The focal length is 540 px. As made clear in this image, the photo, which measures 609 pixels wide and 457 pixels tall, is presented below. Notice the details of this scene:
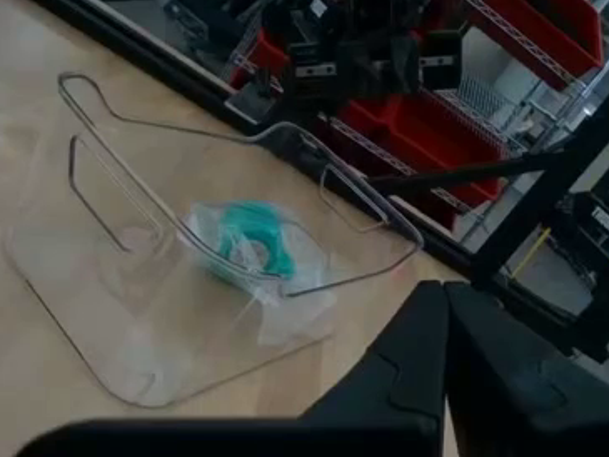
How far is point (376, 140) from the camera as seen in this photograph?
82.32 inches

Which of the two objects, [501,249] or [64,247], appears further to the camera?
[501,249]

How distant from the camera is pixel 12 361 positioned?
0.290 m

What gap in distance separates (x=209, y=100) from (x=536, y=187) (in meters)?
0.468

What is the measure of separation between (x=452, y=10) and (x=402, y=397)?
2136 millimetres

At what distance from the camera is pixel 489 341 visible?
0.074 meters

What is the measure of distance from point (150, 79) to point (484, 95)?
2.018 meters

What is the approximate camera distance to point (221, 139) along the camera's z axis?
2.247 ft

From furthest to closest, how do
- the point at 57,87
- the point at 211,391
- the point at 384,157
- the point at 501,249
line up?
the point at 384,157 → the point at 501,249 → the point at 57,87 → the point at 211,391

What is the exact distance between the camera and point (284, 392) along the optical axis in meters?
0.375

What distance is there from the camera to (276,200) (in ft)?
2.061

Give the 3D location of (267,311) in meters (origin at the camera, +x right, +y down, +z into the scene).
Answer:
(-0.027, 0.065, 0.440)

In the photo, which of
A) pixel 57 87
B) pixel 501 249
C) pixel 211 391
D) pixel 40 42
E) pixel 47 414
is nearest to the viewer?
pixel 47 414

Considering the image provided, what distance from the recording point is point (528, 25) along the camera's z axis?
6.156 ft

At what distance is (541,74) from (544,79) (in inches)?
1.44

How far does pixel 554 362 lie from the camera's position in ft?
0.215

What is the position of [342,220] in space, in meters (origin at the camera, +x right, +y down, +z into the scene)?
(0.051, -0.010, 0.697)

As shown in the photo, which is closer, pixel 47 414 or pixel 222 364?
pixel 47 414

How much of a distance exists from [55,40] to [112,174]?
25.4cm

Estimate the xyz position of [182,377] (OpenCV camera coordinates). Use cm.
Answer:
(-7.0, 8.8, 33.9)

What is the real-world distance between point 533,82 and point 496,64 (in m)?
0.192

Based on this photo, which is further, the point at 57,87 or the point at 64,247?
the point at 57,87

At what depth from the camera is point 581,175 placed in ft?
2.397
